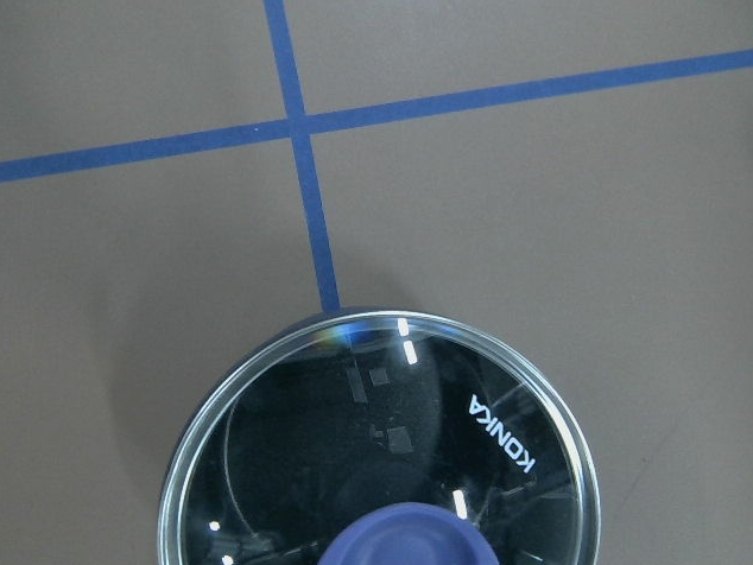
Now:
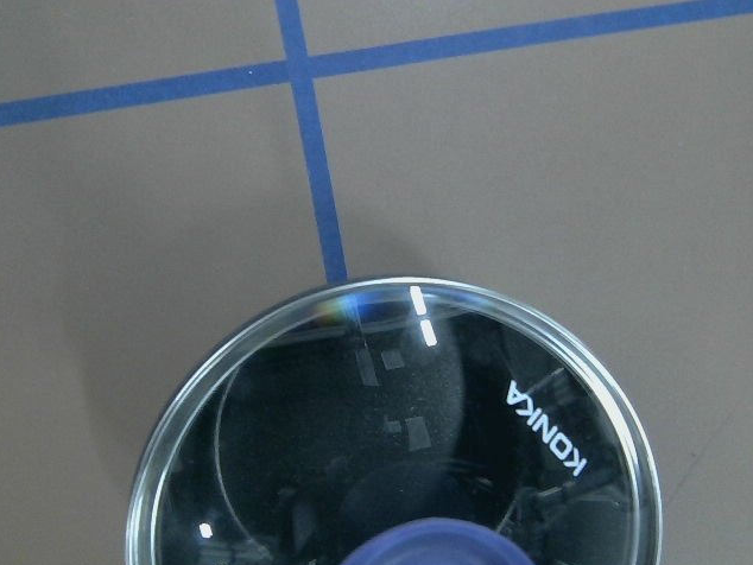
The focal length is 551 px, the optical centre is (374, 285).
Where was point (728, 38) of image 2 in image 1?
[668, 97]
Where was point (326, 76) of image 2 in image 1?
[321, 132]
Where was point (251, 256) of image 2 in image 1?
[256, 287]
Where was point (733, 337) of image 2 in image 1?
[677, 355]
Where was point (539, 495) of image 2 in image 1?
[504, 494]
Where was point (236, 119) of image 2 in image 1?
[244, 169]
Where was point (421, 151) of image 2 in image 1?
[403, 196]
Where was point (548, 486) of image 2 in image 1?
[512, 486]
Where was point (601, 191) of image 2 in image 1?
[559, 229]
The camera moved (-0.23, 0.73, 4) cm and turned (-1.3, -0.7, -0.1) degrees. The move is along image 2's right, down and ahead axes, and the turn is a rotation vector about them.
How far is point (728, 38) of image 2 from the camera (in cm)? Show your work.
Match in image 1: (668, 97)
Lens distortion: small
Corrected for the turn = (668, 97) rotated by (1.3, 0.7, 0.1) degrees = (679, 82)
Shift in x = 679 − 728 = -49 px
Pixels from centre = 679 − 374 = 305 px
Depth = (focal length × move right − pixels from centre × move ahead) ÷ shift = (551 × (-0.23) − 305 × 4) ÷ (-49) = (-126.73 − 1220) ÷ (-49) = -1346.73 ÷ (-49) = 27.5 cm
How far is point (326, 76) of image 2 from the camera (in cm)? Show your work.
Match in image 1: (321, 132)
Lens distortion: small
Corrected for the turn = (321, 132) rotated by (1.3, 0.7, 0.1) degrees = (328, 119)
Shift in y = 119 − 76 = 43 px
Pixels from centre = 119 − 285 = -166 px
Depth = (focal length × move down − pixels from centre × move ahead) ÷ shift = (551 × 0.73 − (-166) × 4) ÷ 43 = (402.23 − (-664)) ÷ 43 = 1066.23 ÷ 43 = 24.8 cm
